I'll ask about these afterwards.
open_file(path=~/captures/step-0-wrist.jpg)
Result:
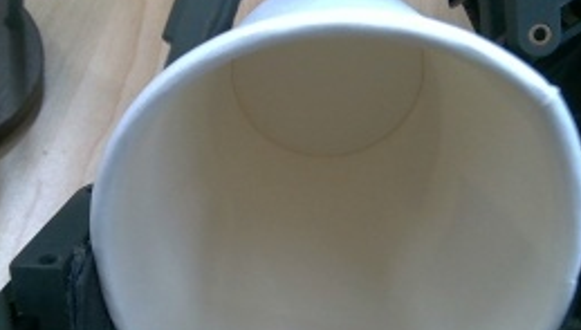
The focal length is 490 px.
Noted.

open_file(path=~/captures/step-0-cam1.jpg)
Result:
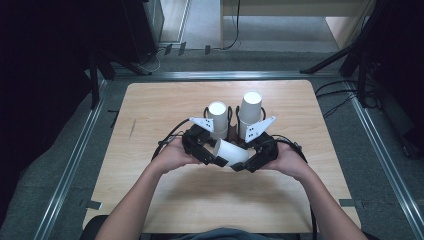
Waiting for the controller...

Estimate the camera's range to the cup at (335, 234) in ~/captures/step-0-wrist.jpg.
~12.2 cm.

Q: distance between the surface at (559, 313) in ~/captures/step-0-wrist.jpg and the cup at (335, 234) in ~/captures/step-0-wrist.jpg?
~5.7 cm.

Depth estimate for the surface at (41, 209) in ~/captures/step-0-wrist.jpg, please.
~18.5 cm.

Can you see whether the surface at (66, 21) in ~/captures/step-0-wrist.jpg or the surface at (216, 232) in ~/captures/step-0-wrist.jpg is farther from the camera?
The surface at (66, 21) in ~/captures/step-0-wrist.jpg.

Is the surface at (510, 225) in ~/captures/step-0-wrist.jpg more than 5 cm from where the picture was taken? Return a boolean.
True

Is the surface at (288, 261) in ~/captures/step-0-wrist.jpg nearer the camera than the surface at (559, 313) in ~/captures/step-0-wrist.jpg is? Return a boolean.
False

